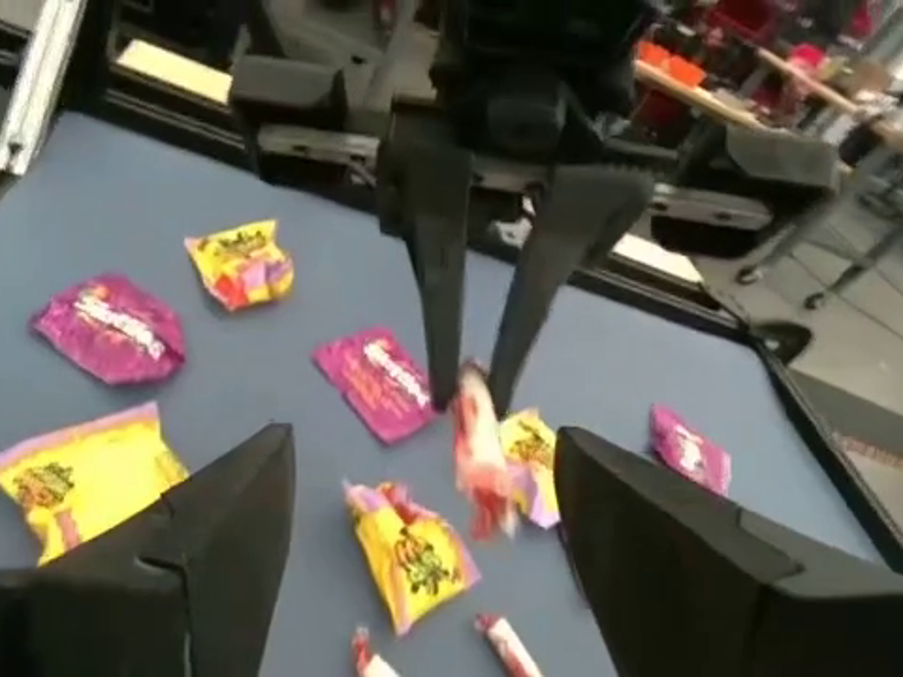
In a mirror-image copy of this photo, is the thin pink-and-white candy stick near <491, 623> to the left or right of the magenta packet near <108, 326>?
left

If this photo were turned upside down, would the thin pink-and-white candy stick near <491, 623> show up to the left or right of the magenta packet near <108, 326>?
left

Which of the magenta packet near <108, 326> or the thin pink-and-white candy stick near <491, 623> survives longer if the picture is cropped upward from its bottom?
the magenta packet

